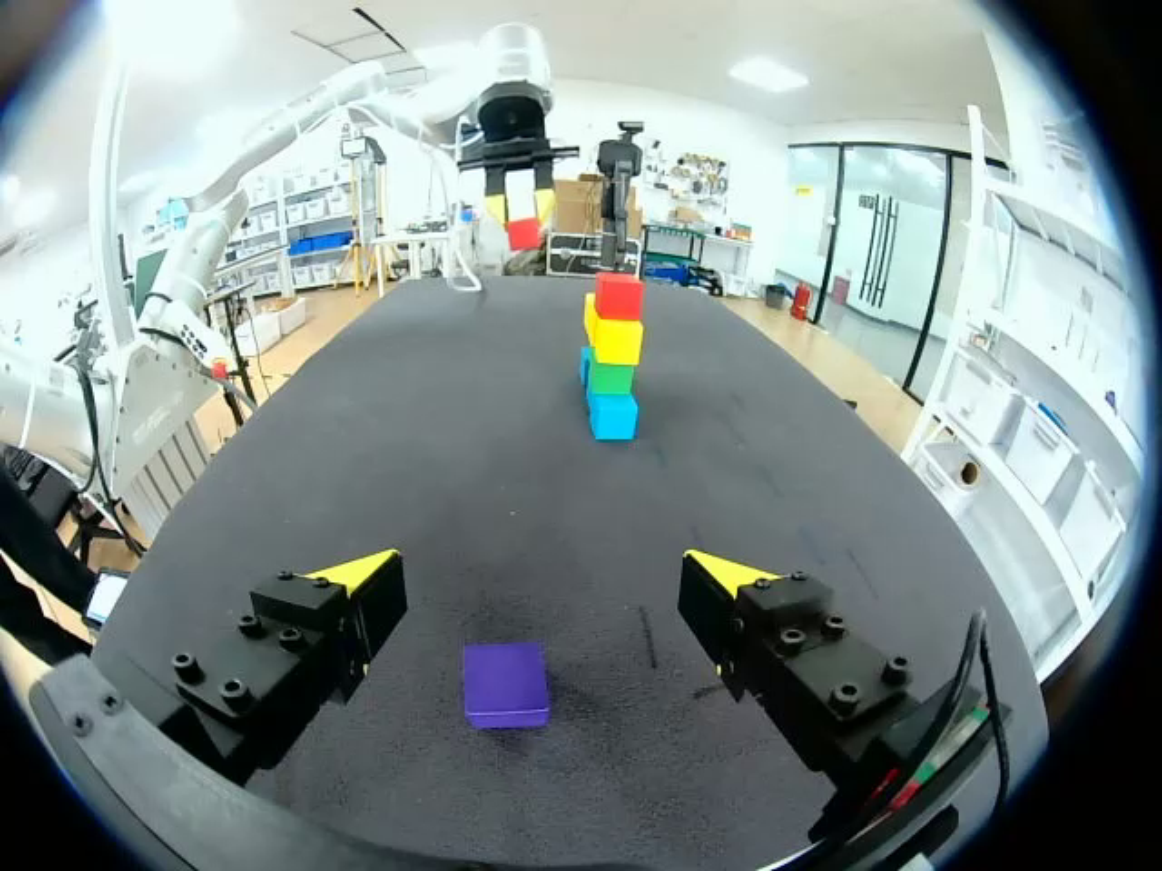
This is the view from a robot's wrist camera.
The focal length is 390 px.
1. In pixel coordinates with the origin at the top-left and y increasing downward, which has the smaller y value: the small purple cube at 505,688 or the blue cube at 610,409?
the blue cube
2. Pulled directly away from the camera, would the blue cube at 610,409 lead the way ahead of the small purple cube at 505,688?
yes
